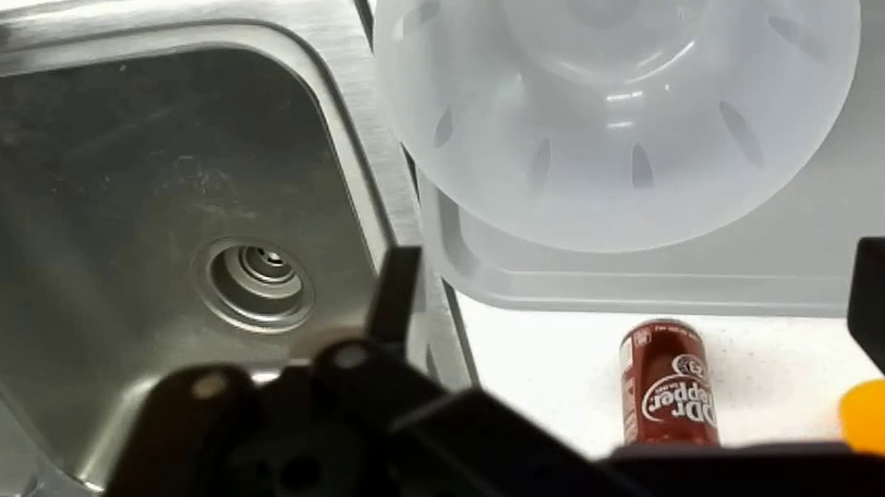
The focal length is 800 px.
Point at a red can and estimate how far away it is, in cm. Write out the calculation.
Location: (668, 403)
Endpoints: (623, 385), (707, 380)
Apparent size = √((707 - 623)² + (385 - 380)²) = 84 px
Real size ≈ 5.2 cm
Distance = focal length · real size / apparent size = 800 · 5.2 / 84 = 49.5 cm
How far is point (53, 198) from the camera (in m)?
0.694
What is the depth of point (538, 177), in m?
0.419
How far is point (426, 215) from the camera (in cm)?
48.4
